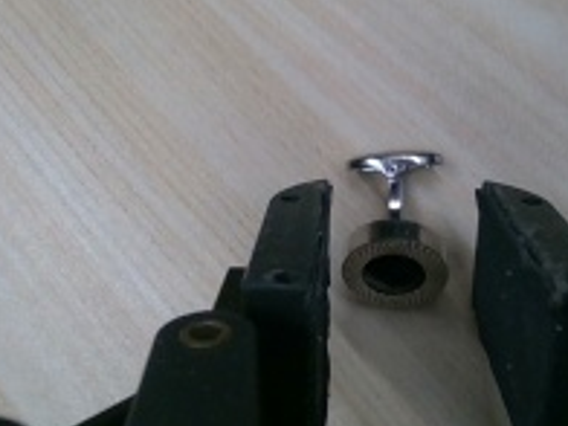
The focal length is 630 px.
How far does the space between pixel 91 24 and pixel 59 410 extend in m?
0.078

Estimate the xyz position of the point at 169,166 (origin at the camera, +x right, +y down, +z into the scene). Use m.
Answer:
(-0.022, -0.009, 0.128)

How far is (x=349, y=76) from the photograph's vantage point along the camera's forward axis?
125mm

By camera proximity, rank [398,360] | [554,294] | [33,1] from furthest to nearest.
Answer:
[33,1] → [398,360] → [554,294]

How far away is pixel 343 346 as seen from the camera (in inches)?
4.63

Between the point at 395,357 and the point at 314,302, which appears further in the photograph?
the point at 395,357

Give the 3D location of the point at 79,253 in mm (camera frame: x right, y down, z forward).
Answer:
(-40, 8, 129)

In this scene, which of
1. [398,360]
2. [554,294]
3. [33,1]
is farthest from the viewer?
[33,1]

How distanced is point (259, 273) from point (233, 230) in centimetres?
5.0

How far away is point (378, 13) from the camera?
0.126m

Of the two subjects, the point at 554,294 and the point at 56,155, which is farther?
the point at 56,155

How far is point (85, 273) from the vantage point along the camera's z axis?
0.420ft

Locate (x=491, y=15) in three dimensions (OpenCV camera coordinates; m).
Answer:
(0.042, -0.040, 0.122)

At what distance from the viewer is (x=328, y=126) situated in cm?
12.4

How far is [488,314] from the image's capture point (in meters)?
0.098

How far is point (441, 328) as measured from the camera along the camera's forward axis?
115mm

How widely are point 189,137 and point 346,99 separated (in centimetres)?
3.2

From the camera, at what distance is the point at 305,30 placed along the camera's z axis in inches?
5.02

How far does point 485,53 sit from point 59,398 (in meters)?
0.106

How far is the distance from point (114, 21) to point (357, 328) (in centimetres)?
8.1

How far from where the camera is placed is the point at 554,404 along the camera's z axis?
7.1 cm

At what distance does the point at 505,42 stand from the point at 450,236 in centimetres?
4.1

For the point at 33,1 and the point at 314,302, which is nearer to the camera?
the point at 314,302
